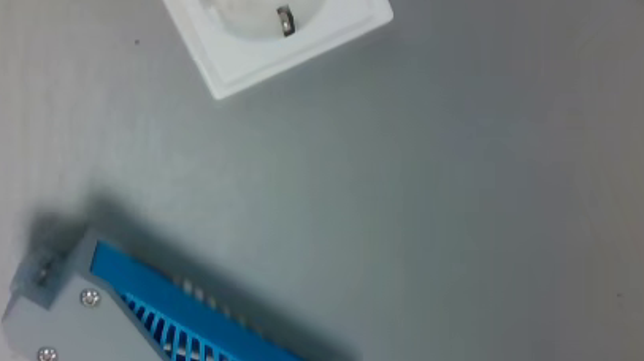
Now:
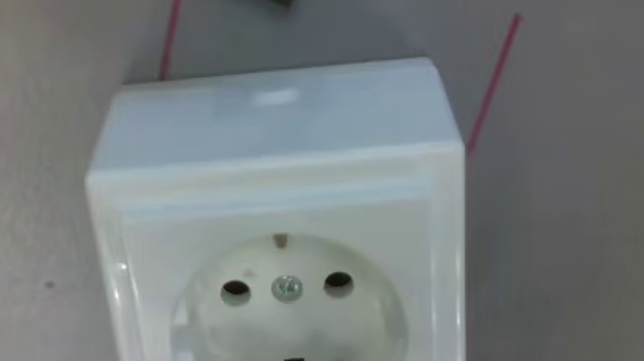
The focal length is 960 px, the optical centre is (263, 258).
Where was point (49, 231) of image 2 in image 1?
[125, 5]
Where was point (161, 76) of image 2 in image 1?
out of view
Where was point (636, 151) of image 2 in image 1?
out of view
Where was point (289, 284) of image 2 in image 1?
out of view
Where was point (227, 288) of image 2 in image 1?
out of view
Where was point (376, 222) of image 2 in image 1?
out of view
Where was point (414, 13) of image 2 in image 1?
out of view
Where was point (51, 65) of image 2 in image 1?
out of view
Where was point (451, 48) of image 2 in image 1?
out of view
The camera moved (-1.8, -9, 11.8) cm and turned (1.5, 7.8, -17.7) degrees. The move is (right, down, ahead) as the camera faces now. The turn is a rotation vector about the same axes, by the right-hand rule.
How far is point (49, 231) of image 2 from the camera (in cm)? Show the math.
Same point in image 1: (125, 5)
Lens distortion: small
Corrected for the turn = (125, 5) rotated by (-1.5, -7.8, 17.7) degrees = (74, -25)
Shift in y = -25 - 231 = -256 px
Pixels from centre = -25 - 258 = -283 px
Depth = (focal length × move down - pixels from centre × move ahead) / shift = (960 × (-9) - (-283) × 11.8) / (-256) = (-8640 - (-3339.4)) / (-256) = -5300.6 / (-256) = 20.7 cm
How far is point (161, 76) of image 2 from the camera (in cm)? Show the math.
Same point in image 1: out of view, so can't triangulate
Depth by eye ≈ 19.3 cm
